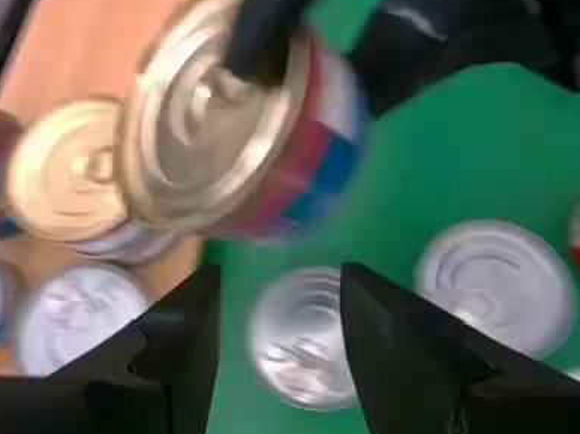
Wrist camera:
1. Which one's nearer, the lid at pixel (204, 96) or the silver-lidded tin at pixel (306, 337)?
the lid
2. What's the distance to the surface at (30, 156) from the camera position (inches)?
Close to 9.8 inches.
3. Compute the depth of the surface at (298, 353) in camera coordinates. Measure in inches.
The surface at (298, 353) sits about 11.9 inches away.
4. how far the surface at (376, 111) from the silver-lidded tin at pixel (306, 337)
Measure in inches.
Around 6.9 inches, point to point.
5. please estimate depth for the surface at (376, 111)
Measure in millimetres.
Somewhere near 170 millimetres.
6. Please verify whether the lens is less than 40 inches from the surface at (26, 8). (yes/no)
yes
